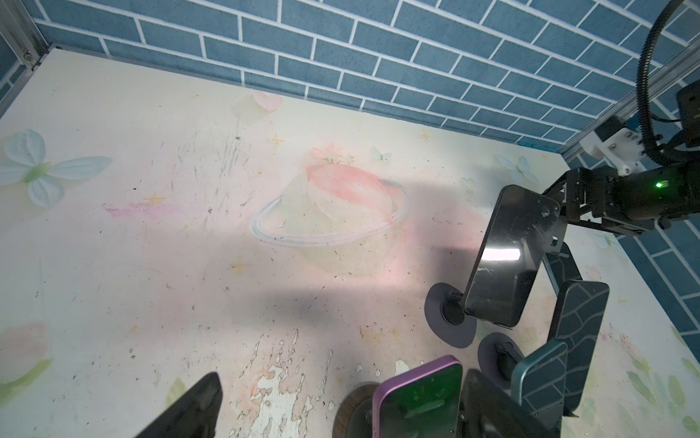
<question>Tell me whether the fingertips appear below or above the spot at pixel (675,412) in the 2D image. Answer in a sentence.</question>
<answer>The fingertips appear above the spot at pixel (675,412) in the 2D image.</answer>
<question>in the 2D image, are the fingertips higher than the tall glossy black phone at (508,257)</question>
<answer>No.</answer>
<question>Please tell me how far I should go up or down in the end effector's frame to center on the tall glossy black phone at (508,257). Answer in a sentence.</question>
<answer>The gripper should go 5.6 cm down.</answer>
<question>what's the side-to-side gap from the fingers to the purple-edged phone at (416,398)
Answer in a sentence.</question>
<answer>My estimate is 5.3 cm to the right.</answer>
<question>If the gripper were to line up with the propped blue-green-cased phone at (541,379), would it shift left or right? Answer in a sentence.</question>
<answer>I'm going with right.</answer>
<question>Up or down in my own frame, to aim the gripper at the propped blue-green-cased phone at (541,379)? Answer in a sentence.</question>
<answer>You'd move down.</answer>
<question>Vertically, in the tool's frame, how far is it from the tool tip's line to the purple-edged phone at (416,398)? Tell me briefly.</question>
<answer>Around 7.4 cm down, I think.</answer>
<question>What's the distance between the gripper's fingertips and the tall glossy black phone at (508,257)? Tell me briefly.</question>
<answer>About 27.1 cm straight-line.</answer>
